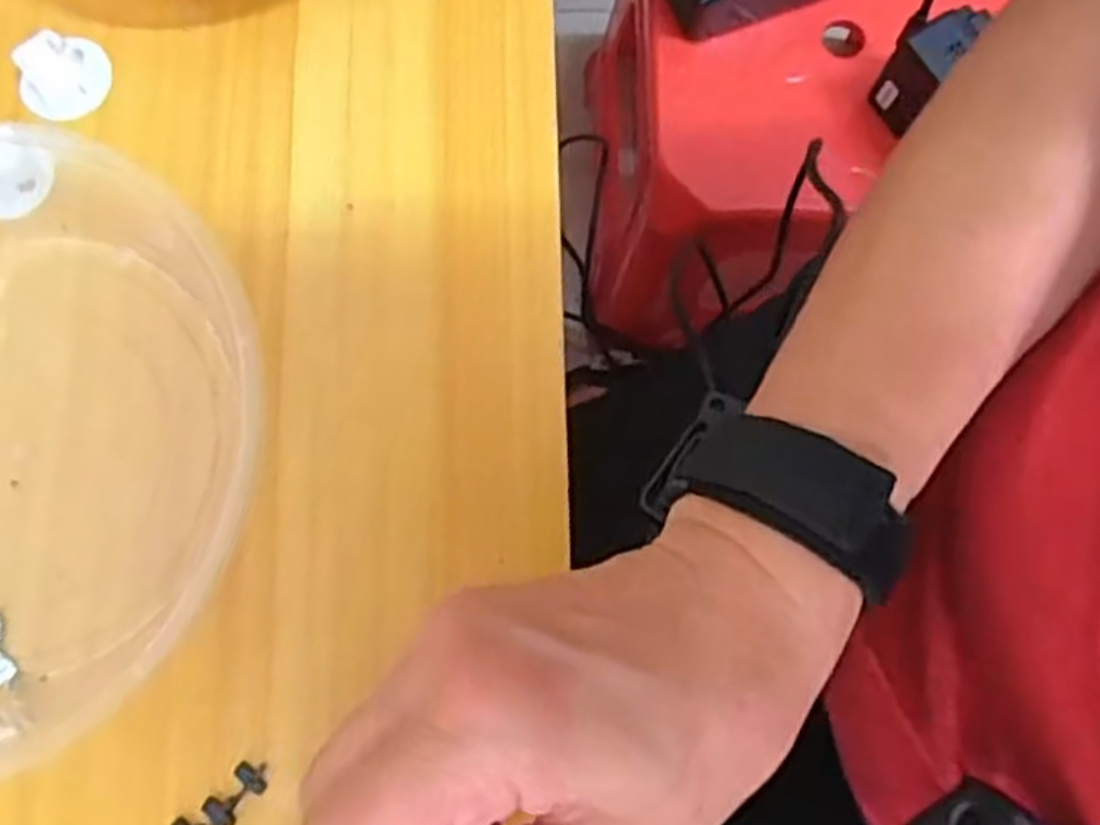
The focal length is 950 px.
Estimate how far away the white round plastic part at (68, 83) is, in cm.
34.7
